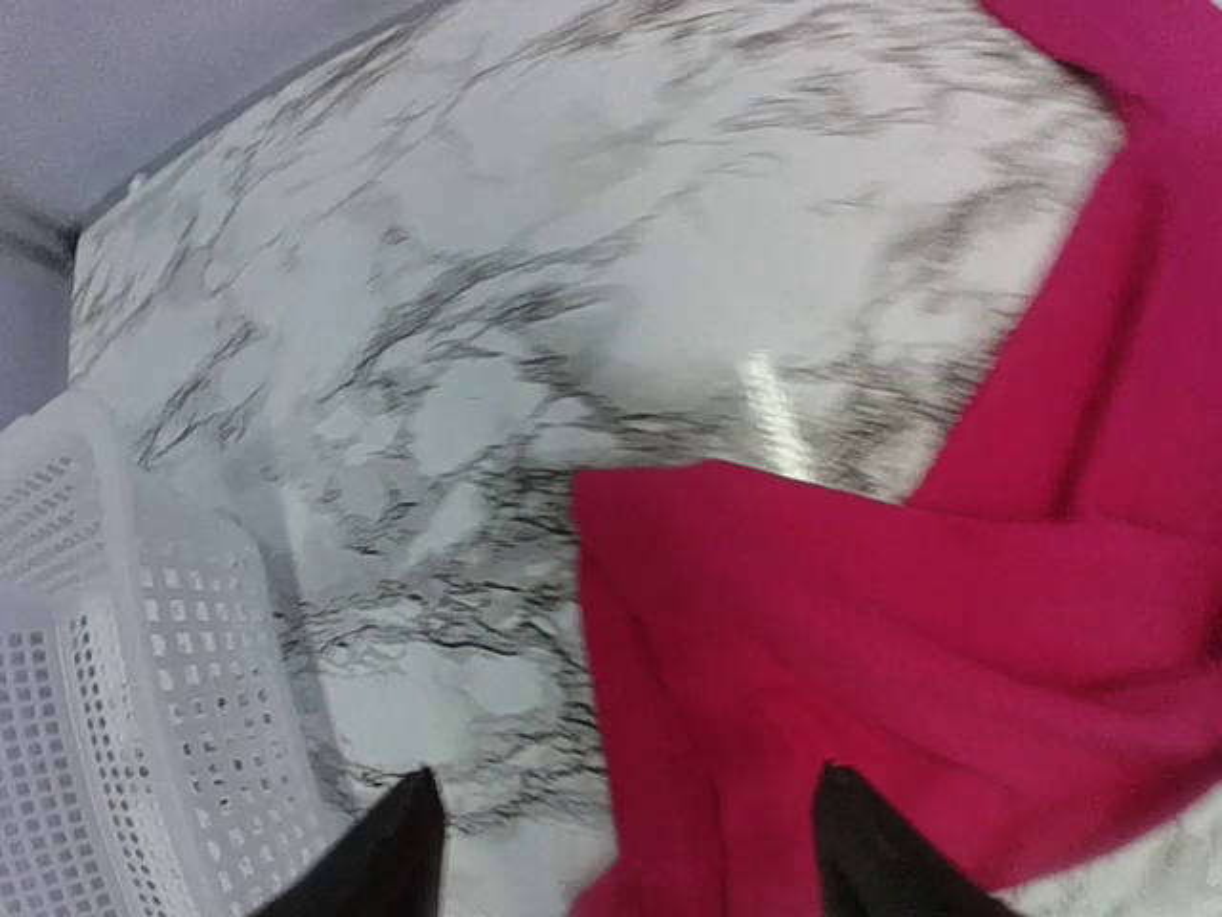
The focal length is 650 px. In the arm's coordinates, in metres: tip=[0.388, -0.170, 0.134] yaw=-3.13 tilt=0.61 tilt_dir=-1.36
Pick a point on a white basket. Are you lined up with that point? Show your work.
White basket: at (159, 793)
Going straight down, the gripper lands at: (679, 687)
Offset right in the picture ≈ -0.129 m
Offset up in the picture ≈ -0.025 m
Picture right, in the arm's axes = (cos(yaw), sin(yaw)) = (cos(-3.13), sin(-3.13)) = (-1.000, -0.012)
Picture up, in the arm's axes = (-sin(yaw), cos(yaw)) = (0.012, -1.000)
Move = offset right × picture right + offset up × picture up = -0.129 × (-1.000, -0.012) + (-0.025) × (0.012, -1.000) = (0.129, 0.027) m
Target = tip + move = (0.388, -0.170) + (0.129, 0.027) = (0.517, -0.143) m
Length of the move = √(0.129² + 0.027²) = 0.132 m
Lined up (within 0.02 m)? 0.132 ≥ 0.02, so no
